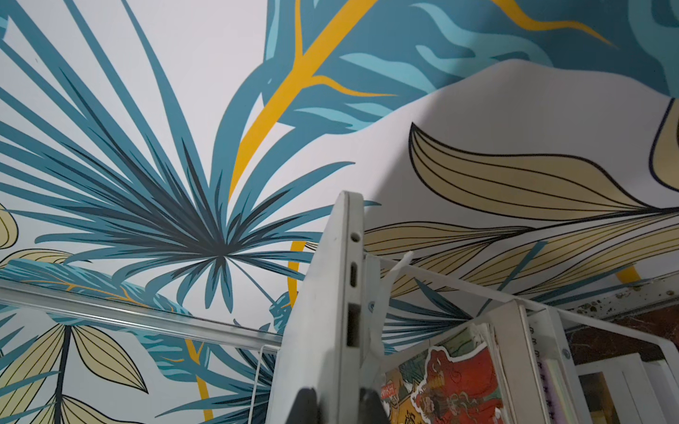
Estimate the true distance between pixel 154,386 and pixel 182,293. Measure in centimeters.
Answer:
18.9
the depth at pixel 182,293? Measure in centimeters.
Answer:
54.4
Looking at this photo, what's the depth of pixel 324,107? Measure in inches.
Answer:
9.5
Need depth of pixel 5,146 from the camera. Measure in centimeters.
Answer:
30.5
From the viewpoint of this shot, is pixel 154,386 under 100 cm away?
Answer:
yep
